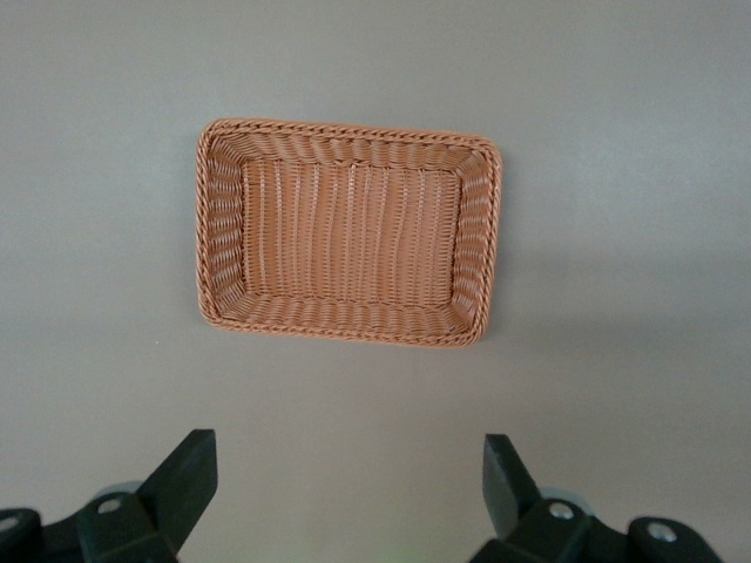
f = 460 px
Q1. How far forward must the end effector still travel before its fingertips draw even with the brown wicker basket @ <343, 231>?
A1. about 427 millimeters

Q2. Operator question: how far should I jog the arm left/right and up/down to center on the brown wicker basket @ <343, 231>?
A2. 36 millimeters to the left and 95 millimeters up

